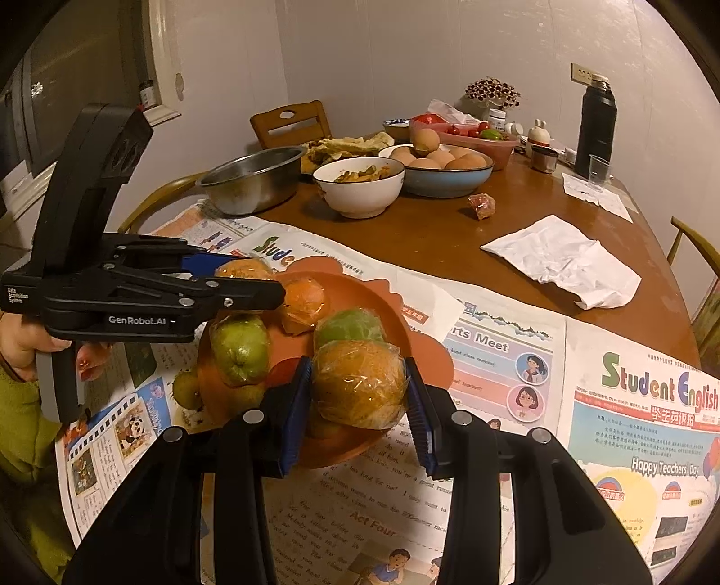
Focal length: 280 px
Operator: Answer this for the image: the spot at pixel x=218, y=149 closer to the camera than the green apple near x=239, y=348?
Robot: no
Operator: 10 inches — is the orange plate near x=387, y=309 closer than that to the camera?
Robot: yes
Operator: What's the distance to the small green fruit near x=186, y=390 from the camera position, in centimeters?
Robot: I'd estimate 14.7 centimeters.
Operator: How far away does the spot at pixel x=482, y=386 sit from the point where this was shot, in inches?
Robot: Looks like 6.2 inches.
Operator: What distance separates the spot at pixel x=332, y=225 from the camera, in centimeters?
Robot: Somewhere near 33.4 centimeters.
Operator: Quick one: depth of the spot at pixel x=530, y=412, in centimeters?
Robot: 13.6 centimeters or so.
